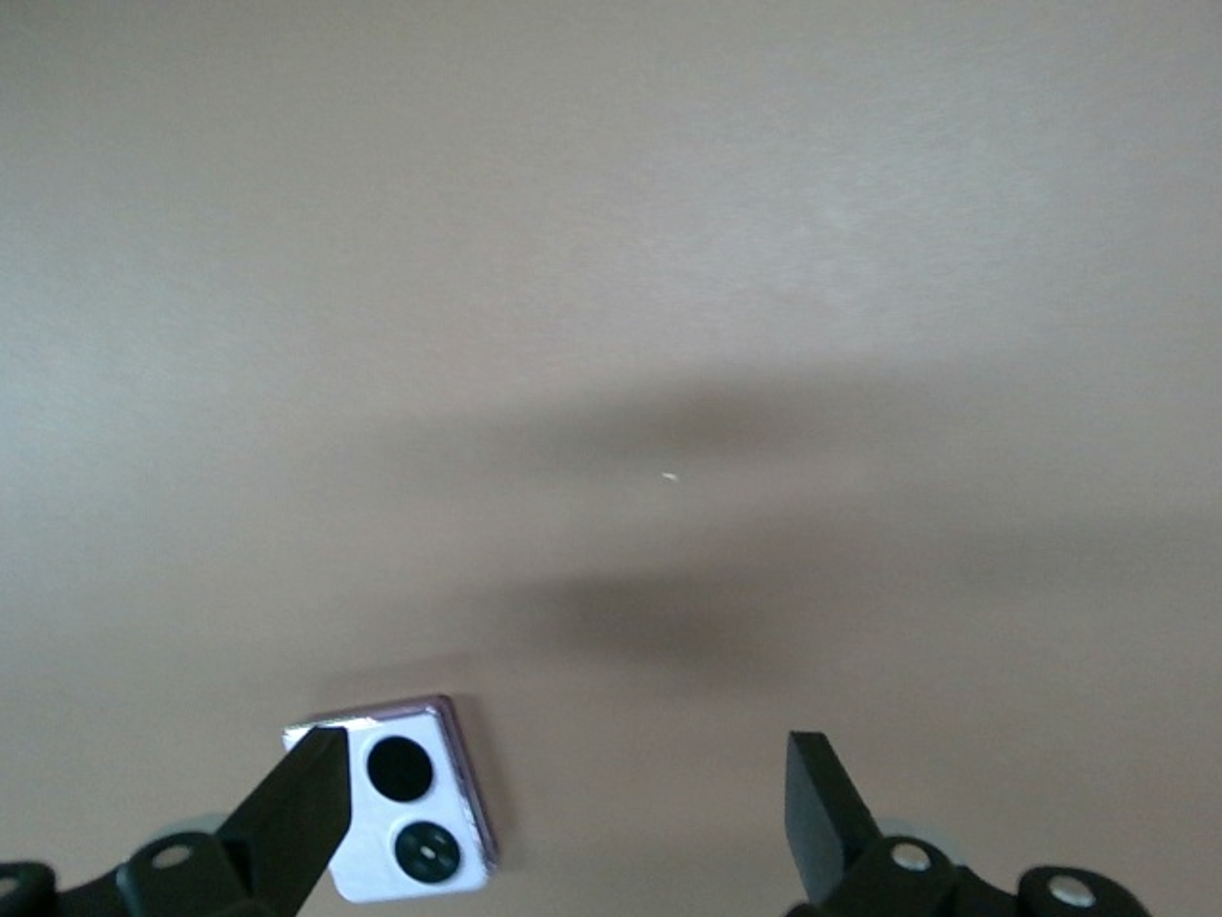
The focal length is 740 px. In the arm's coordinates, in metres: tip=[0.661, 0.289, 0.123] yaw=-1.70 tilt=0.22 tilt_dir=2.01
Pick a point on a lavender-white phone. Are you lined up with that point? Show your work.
Lavender-white phone: at (413, 812)
Where the gripper would land: (653, 557)
Gap right in the picture ≈ -0.100 m
Gap up in the picture ≈ -0.113 m
Picture right, in the arm's axes = (cos(yaw), sin(yaw)) = (cos(-1.70), sin(-1.70)) = (-0.129, -0.992)
Picture up, in the arm's axes = (-sin(yaw), cos(yaw)) = (0.992, -0.129)
Move = gap right × picture right + gap up × picture up = -0.100 × (-0.129, -0.992) + (-0.113) × (0.992, -0.129) = (-0.099, 0.114) m
New position = tip + move = (0.661, 0.289) + (-0.099, 0.114) = (0.562, 0.403) m
Length of the move = √((-0.099)² + 0.114²) = 0.151 m
Lined up (within 0.02 m)? 0.151 ≥ 0.02, so no
